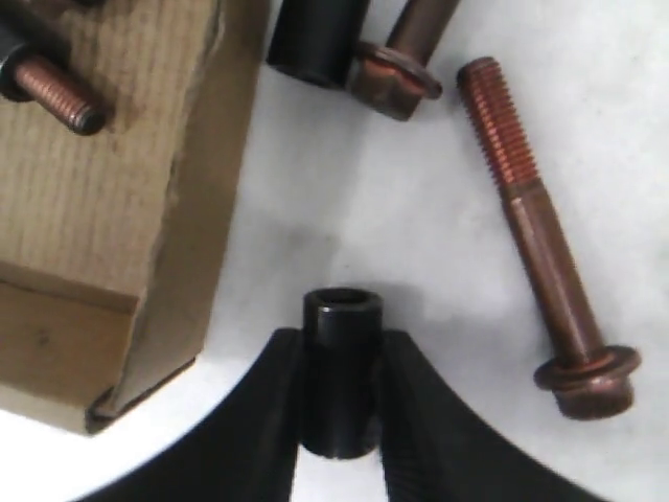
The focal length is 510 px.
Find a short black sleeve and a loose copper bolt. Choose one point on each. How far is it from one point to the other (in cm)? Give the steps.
Short black sleeve: pixel (340, 402), depth ≈ 10.6 cm
Loose copper bolt: pixel (544, 252), depth ≈ 10.8 cm
Offset across the image ≈ 5.2 cm
Depth offset = 10.8 - 10.6 = 0.2 cm
Straight-line distance = √(offset across the image² + depth offset²) = √(5.2² + 0.2²) = 5.2 cm
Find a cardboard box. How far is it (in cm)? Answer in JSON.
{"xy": [116, 200], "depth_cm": 13.7}
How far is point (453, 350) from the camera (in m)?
0.125
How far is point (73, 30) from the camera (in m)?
0.134
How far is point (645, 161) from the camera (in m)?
0.111
